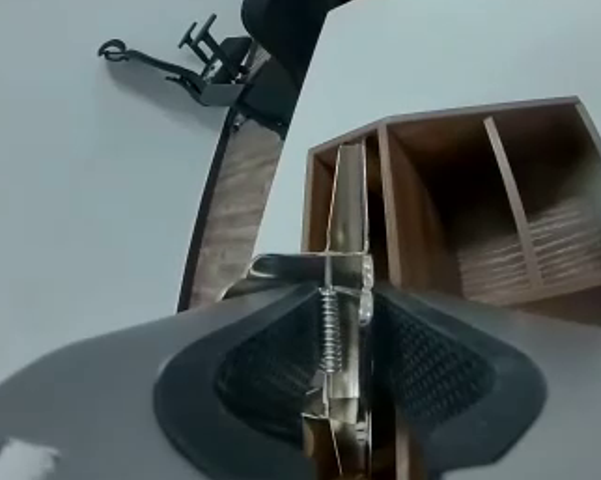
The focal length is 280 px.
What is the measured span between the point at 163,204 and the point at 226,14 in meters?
1.393

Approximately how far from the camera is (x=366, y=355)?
102 mm

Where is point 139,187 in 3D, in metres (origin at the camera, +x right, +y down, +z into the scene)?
(-0.823, -0.226, 1.343)

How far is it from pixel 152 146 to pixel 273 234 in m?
1.358

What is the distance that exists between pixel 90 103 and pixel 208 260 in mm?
991

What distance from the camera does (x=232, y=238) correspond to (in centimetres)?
141.9

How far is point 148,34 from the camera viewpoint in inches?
48.84

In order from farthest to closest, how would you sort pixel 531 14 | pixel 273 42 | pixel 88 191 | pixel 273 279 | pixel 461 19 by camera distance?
pixel 88 191, pixel 273 42, pixel 461 19, pixel 531 14, pixel 273 279

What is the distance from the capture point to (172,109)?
1.402 metres

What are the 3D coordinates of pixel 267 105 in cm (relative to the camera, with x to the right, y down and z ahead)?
(-10.8, -39.9, 78.3)

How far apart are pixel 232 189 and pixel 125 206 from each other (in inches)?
21.47

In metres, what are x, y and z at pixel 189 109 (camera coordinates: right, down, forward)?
(-0.664, -0.718, 1.466)

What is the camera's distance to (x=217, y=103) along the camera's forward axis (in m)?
0.814

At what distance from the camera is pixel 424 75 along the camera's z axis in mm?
239

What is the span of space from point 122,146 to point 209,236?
0.650 metres

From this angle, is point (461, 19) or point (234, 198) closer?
point (461, 19)

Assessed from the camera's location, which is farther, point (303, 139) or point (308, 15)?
point (308, 15)

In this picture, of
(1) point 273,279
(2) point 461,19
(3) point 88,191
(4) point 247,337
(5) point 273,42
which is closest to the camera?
(4) point 247,337

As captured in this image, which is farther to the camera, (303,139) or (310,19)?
(310,19)

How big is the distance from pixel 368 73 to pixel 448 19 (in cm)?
12.0

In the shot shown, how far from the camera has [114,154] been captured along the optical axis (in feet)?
4.069

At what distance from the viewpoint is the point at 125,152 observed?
127.6 cm

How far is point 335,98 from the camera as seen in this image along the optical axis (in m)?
0.317
